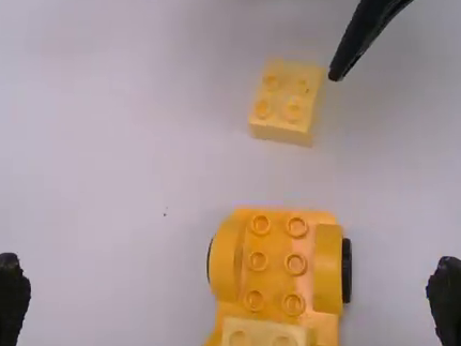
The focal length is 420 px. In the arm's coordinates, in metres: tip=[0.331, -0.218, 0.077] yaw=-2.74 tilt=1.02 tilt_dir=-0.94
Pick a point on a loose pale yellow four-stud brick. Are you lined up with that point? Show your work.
Loose pale yellow four-stud brick: at (285, 110)
Going straight down, the gripper lands at: (302, 315)
Gap right in the picture ≈ 0.001 m
Gap up in the picture ≈ 0.094 m
Picture right, in the arm's axes = (cos(yaw), sin(yaw)) = (cos(-2.74), sin(-2.74)) = (-0.920, -0.391)
Picture up, in the arm's axes = (-sin(yaw), cos(yaw)) = (0.391, -0.920)
Move = gap right × picture right + gap up × picture up = 0.001 × (-0.920, -0.391) + 0.094 × (0.391, -0.920) = (0.036, -0.087) m
Target = tip + move = (0.331, -0.218) + (0.036, -0.087) = (0.367, -0.305) m
Length of the move = √(0.036² + (-0.087)²) = 0.094 m
Lined up (within 0.02 m)? 0.094 ≥ 0.02, so no
